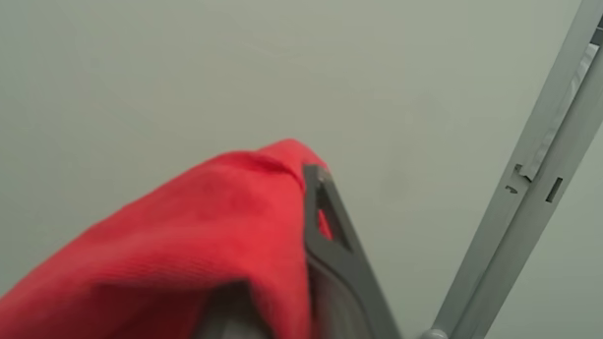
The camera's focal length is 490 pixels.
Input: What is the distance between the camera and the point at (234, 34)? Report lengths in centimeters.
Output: 55.5 cm.
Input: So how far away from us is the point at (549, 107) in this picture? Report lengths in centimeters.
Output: 59.3 cm.
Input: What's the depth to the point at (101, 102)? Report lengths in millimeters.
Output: 586 mm.
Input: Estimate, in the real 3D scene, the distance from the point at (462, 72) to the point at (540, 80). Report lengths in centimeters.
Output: 9.4 cm.
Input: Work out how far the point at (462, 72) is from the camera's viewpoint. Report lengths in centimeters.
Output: 57.5 cm.
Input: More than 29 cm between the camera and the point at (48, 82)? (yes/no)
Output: Yes.
